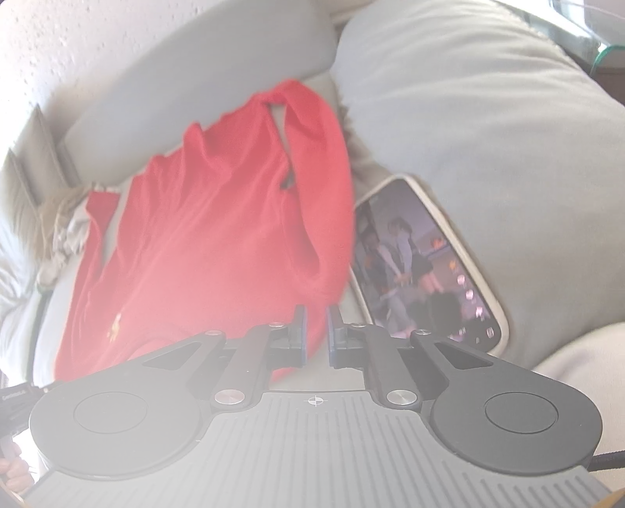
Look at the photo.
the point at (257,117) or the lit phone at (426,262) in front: the lit phone at (426,262)
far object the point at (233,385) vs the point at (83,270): the point at (83,270)
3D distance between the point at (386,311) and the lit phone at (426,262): 1.5 inches
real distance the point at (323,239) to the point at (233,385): 6.1 inches
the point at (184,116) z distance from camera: 21.5 inches
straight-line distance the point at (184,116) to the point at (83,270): 15.2 inches
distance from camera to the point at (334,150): 11.2 inches
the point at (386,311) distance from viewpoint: 7.0 inches
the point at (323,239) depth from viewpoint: 8.3 inches
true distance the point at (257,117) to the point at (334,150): 8.1 inches
